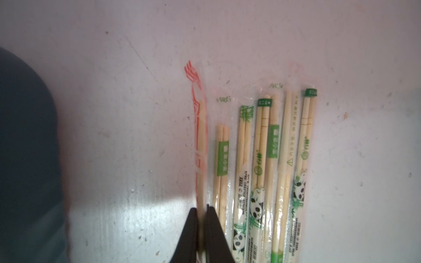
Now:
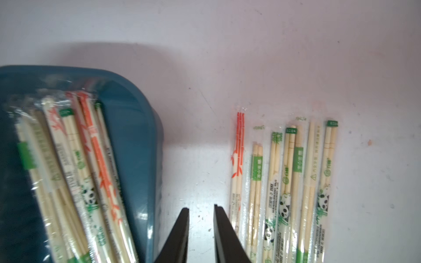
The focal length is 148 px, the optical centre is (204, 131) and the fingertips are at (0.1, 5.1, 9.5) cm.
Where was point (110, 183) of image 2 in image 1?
out of view
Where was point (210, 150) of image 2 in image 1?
[151, 136]
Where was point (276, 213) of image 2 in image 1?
[247, 214]
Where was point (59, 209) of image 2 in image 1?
out of view
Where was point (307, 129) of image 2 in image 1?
[283, 101]
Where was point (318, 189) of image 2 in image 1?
[294, 175]
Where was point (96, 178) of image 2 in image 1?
out of view
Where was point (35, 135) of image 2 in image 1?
out of view
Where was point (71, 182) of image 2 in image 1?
out of view
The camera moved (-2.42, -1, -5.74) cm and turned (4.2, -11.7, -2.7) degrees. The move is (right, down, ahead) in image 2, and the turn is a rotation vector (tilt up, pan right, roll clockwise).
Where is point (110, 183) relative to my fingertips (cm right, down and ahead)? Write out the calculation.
In image 1: out of view, so can't triangulate
Estimated depth ≈ 16.0 cm
Right of the camera ≈ -10.2 cm
Down from the camera ≈ 5.2 cm
Offset = (right, down, depth) − fingertips = (-10.2, 5.2, 16.0) − (0.1, 5.1, 9.5) = (-10.3, 0.1, 6.5) cm
Between the fingers? no
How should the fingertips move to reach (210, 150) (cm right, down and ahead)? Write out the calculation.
In image 1: (151, 136)
Lens distortion: small
Without the rotation = (151, 136) rotated by (-4.2, 11.7, 2.7) degrees = (183, 145)
Shift in x = 183 − 210 = -27 px
Pixels from centre = 183 − 204 = -21 px
Depth = (focal length × move right − pixels from centre × move ahead) ÷ shift = (148 × (-2.42) − (-21) × (-5.74)) ÷ (-27) = (-358.16 − 120.54) ÷ (-27) = -478.7 ÷ (-27) = 17.7 cm
Right of the camera ≈ 0.8 cm
Down from the camera ≈ 2.1 cm
Offset = (right, down, depth) − fingertips = (0.8, 2.1, 17.7) − (0.1, 5.1, 9.5) = (0.7, -3.0, 8.2) cm
Between the fingers? no
